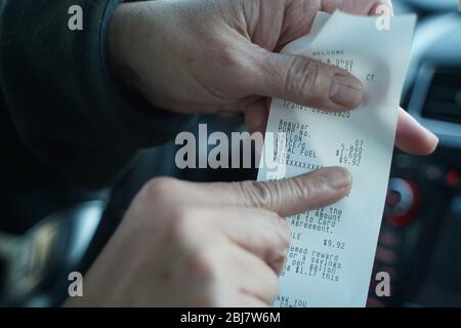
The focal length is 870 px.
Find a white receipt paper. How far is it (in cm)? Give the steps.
Position in the image: (344, 145)
Opposite edges: (318, 304), (361, 17)
Size in pixels = √((361 − 318)² + (304 − 17)²) = 290 px
True size ≈ 13.0 cm
Distance = focal length × true size ÷ size in pixels = 870 × 13.0 ÷ 290 = 39.0 cm
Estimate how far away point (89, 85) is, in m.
0.455
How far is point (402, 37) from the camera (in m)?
0.385
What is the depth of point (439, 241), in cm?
52.1
